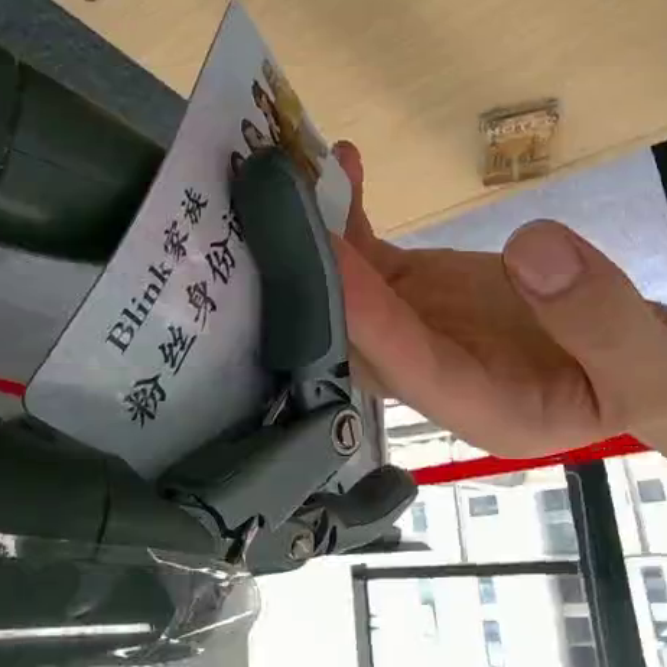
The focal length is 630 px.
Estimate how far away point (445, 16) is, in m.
0.366
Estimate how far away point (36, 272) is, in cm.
227.2
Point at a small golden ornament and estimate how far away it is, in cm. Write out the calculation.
Position in the image: (517, 139)
Edge pixels: (485, 144), (550, 140)
Span in pixels = √((550 - 485)² + (144 - 140)²) = 65 px
True span ≈ 5.0 cm
Distance = focal length · true span / span in pixels = 630 · 5.0 / 65 = 48.5 cm
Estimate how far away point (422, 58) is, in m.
0.395
